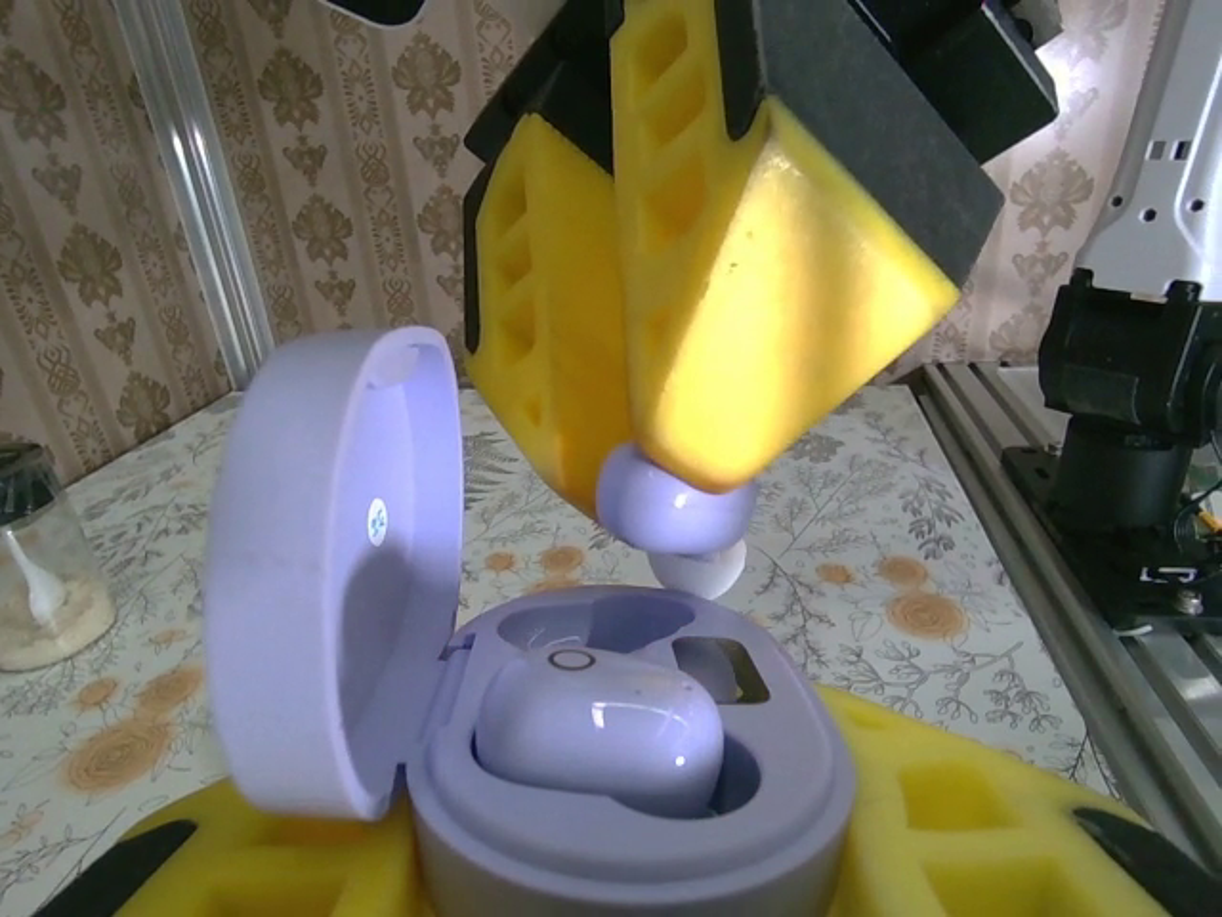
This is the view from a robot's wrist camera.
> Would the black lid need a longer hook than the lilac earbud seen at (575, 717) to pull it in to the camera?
yes
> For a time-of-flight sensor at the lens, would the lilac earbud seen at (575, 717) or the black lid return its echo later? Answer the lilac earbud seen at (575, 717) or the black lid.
the black lid
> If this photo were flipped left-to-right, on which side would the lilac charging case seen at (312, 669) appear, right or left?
right
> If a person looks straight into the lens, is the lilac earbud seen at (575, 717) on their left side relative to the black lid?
yes
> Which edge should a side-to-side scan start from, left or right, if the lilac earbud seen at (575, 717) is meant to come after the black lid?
left
